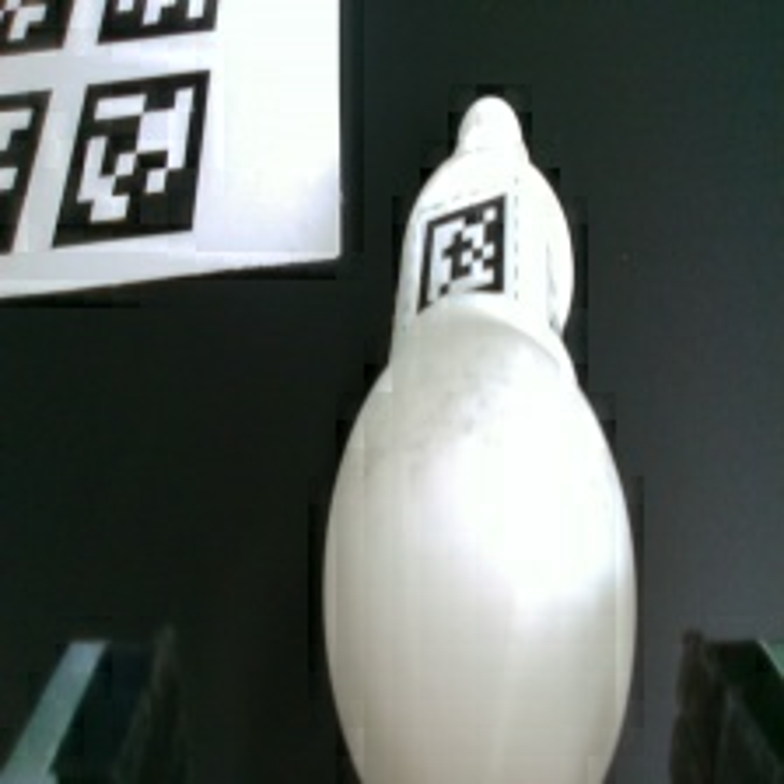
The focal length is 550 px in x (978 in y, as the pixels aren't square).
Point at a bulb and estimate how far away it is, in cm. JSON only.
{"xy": [481, 600], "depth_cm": 8.7}
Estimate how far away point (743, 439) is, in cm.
15.7
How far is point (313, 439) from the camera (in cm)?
16.1
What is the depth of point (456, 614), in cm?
8.8
